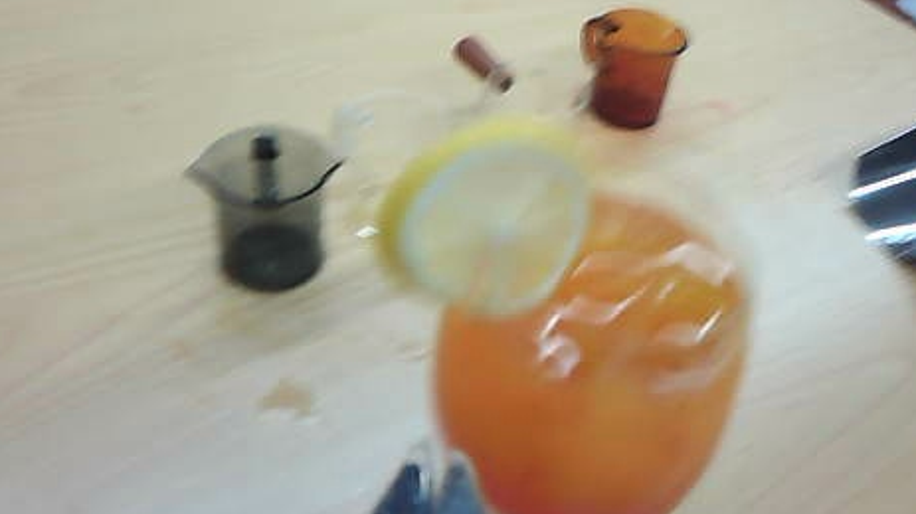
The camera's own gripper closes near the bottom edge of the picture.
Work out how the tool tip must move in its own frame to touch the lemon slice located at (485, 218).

Right: 0.001 m, down: 0.030 m, forward: 0.098 m

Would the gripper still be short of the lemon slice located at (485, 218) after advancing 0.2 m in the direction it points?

No

